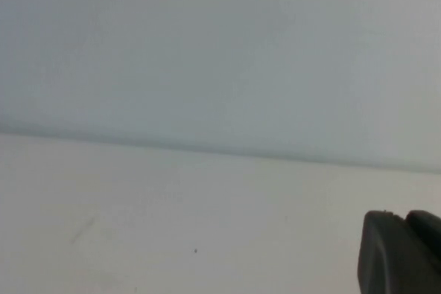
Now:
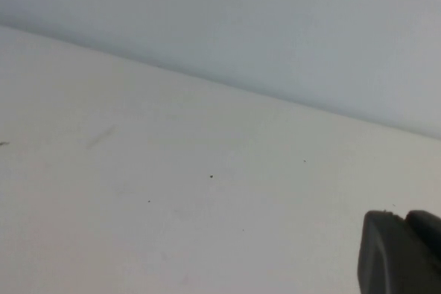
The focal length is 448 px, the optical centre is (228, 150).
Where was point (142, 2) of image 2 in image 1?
[113, 89]
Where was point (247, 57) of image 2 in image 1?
[220, 123]
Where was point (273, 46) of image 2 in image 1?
[242, 110]
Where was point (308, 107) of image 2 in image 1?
[286, 160]
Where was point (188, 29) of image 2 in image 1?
[160, 107]
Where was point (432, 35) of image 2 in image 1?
[388, 77]
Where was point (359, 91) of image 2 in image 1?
[332, 138]
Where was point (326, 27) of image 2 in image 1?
[289, 86]
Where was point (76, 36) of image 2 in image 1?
[55, 129]
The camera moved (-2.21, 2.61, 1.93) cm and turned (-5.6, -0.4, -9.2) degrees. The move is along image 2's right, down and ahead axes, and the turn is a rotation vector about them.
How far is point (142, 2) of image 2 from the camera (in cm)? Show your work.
Same point in image 1: (113, 89)
Lens distortion: small
With the camera's turn undone = (113, 89) rotated by (5.6, 0.4, 9.2) degrees = (129, 26)
Parallax in y = 26 - 2 = 24 px
Pixels from centre = 26 - 150 = -124 px
Depth = (focal length * move down - pixels from centre * move ahead) / parallax = (448 * 2.61 - (-124) * 1.93) / 24 = (1169.28 - (-239.32)) / 24 = 1408.6 / 24 = 58.7 cm
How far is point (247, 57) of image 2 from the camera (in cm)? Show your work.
Same point in image 1: (220, 123)
Lens distortion: small
With the camera's turn undone = (220, 123) rotated by (5.6, 0.4, 9.2) degrees = (231, 78)
Parallax in y = 78 - 57 = 21 px
Pixels from centre = 78 - 150 = -72 px
Depth = (focal length * move down - pixels from centre * move ahead) / parallax = (448 * 2.61 - (-72) * 1.93) / 21 = (1169.28 - (-138.96)) / 21 = 1308.24 / 21 = 62.3 cm
